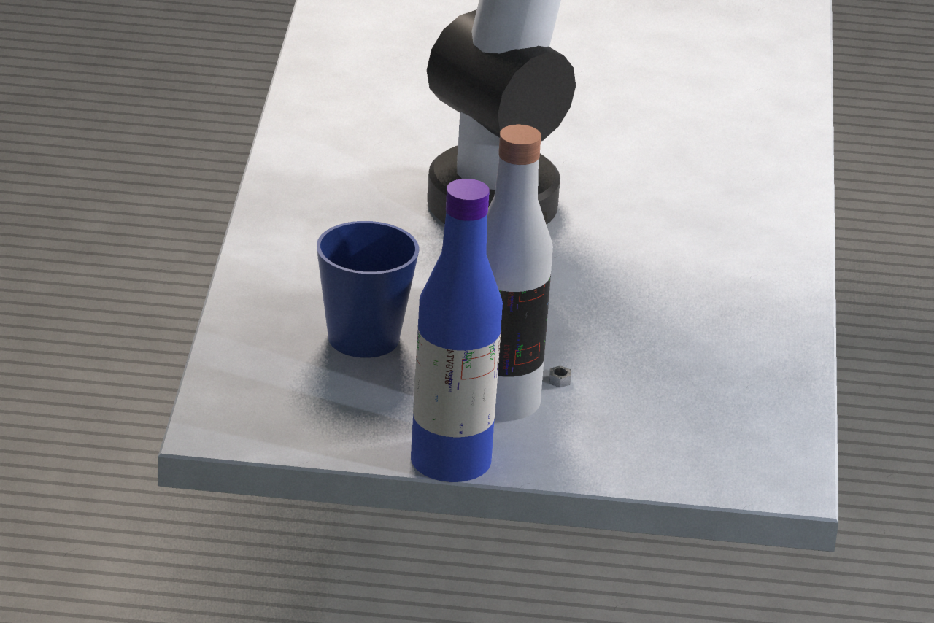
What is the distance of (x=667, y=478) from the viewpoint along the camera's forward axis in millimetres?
2402

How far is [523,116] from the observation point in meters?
2.63

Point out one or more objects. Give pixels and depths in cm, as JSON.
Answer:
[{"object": "bottle", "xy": [519, 272], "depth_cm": 238.6}]

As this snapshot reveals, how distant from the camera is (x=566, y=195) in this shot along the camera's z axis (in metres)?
2.75

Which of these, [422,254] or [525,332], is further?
[422,254]

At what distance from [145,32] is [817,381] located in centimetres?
204.1

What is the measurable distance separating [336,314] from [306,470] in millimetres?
162

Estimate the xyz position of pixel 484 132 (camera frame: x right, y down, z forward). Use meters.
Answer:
(0.014, -0.147, 2.656)

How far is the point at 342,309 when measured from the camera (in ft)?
8.18

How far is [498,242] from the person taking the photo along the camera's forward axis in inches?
93.76

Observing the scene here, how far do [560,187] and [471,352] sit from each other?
46.4 centimetres

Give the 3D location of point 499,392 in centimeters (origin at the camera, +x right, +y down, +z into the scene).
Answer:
(2.4, 6.1, 244.2)

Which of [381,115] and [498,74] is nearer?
[498,74]

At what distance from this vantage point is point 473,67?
2.63 metres

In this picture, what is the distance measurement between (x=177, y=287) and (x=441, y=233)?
120.3cm

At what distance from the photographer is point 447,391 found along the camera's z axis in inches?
92.21

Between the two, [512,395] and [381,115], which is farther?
[381,115]

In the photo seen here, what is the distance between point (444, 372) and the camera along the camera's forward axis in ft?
7.66
